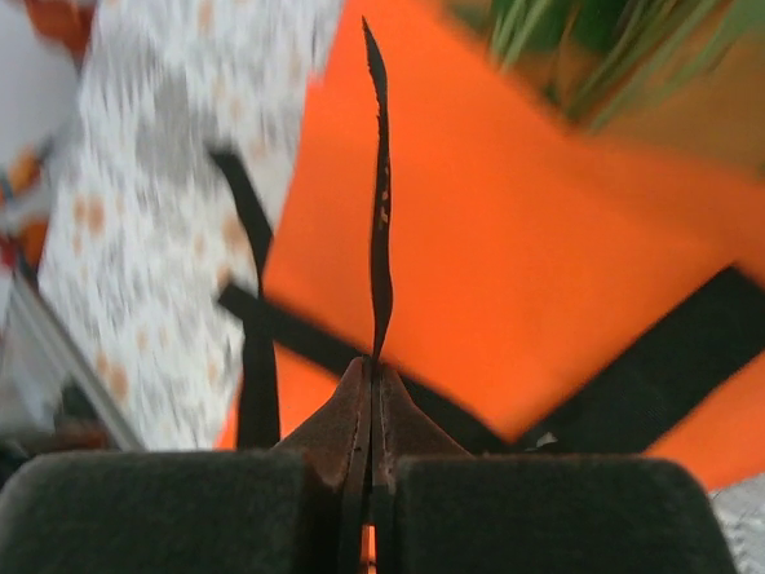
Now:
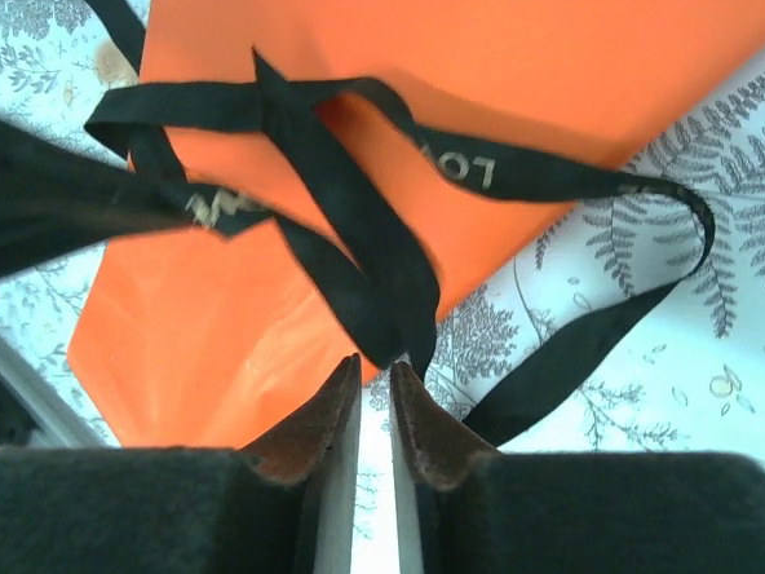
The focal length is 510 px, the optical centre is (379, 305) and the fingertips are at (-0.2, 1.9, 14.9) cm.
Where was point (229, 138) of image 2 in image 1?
[325, 376]
